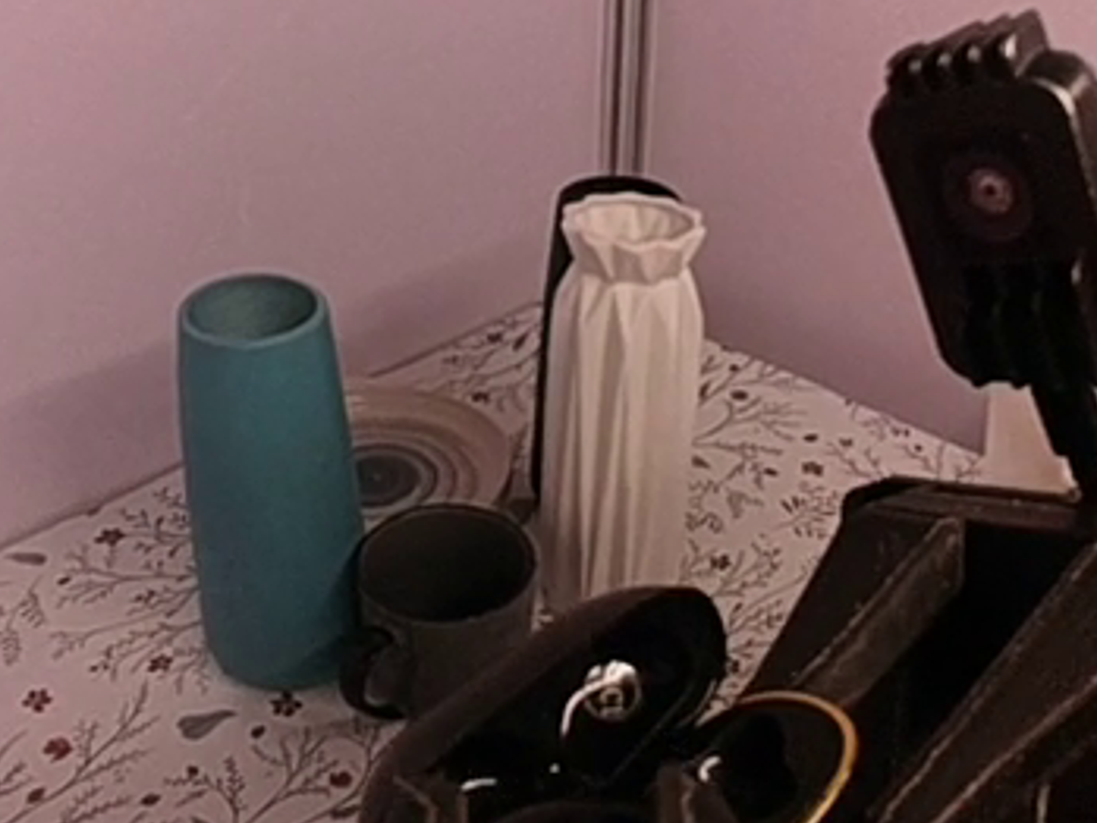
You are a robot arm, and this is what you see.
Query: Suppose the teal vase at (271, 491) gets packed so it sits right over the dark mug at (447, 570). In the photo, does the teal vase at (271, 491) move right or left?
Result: Right.
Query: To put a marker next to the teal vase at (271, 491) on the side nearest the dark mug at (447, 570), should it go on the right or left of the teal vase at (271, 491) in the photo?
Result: Right.
